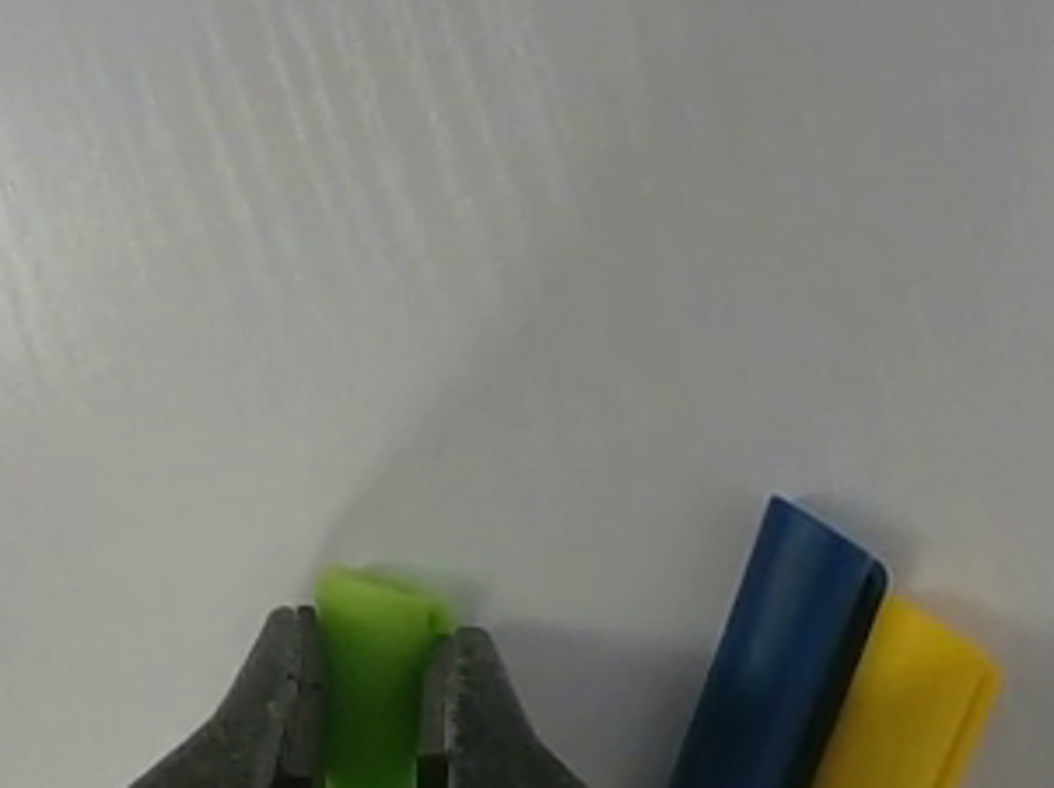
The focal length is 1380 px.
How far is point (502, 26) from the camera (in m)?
0.142
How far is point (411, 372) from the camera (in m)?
0.148
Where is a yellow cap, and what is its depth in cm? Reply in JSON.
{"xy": [922, 698], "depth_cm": 13.7}
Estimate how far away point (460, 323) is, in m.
0.147
